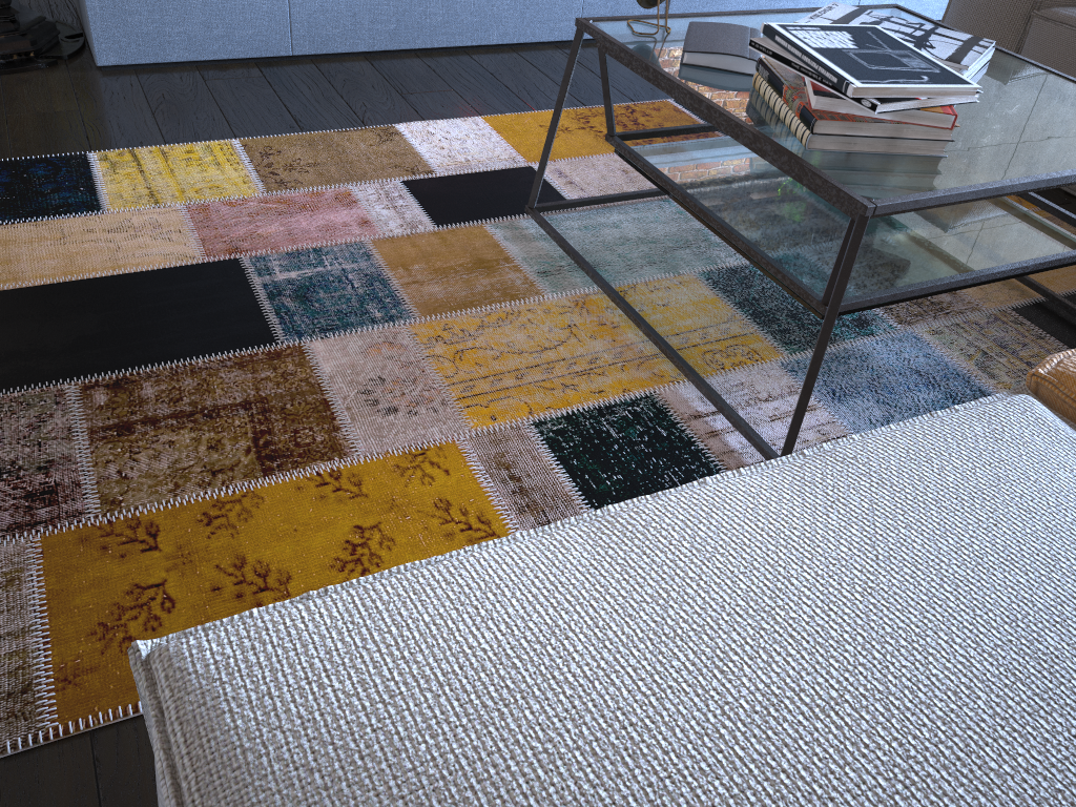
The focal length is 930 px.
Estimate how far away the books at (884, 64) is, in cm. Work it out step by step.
Opposite edges: (764, 25), (977, 91)
Real size ≈ 31.4 cm
Size in the image = √((977 - 764)² + (91 - 25)²) = 223 px
Depth = focal length × real size / size in the image = 930 × 31.4 / 223 = 131.0 cm
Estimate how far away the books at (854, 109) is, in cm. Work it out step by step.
Opposite edges: (806, 92), (956, 123)
Real size ≈ 21.9 cm
Size in the image = √((956 - 806)² + (123 - 92)²) = 153 px
Depth = focal length × real size / size in the image = 930 × 21.9 / 153 = 133.1 cm
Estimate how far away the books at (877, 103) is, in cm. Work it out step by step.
Opposite edges: (750, 38), (976, 101)
Real size ≈ 33.3 cm
Size in the image = √((976 - 750)² + (101 - 38)²) = 235 px
Depth = focal length × real size / size in the image = 930 × 33.3 / 235 = 131.8 cm
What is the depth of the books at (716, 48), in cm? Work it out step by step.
Opposite edges: (684, 41), (760, 55)
Real size ≈ 12.8 cm
Size in the image = √((760 - 684)² + (55 - 41)²) = 77 px
Depth = focal length × real size / size in the image = 930 × 12.8 / 77 = 154.6 cm
